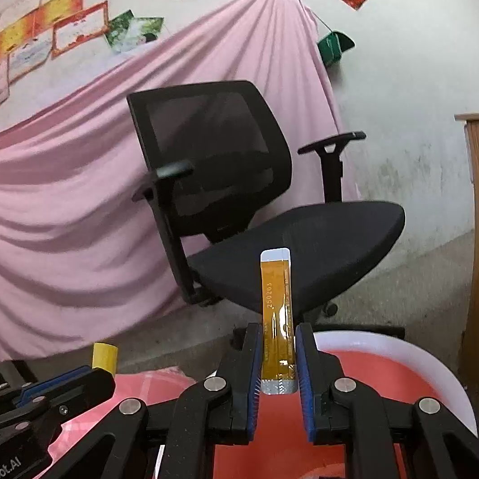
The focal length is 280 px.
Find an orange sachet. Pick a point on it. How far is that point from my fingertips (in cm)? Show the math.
Where the fingertips would meet: pixel (276, 335), depth ≈ 12.9 cm
Orange sachet: pixel (276, 314), depth ≈ 12.6 cm
Ahead = object depth - fingertip depth = 12.6 - 12.9 = -0.3 cm
Right of the fingertips ≈ 0.0 cm
Down from the fingertips ≈ -1.1 cm
Straight-line distance = sqrt(ahead^2 + right^2 + down^2) = sqrt((-0.3)^2 + 0.0^2 + (-1.1)^2) = 1.1 cm
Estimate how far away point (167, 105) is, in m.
0.629
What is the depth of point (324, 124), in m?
0.946
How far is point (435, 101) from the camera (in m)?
1.132
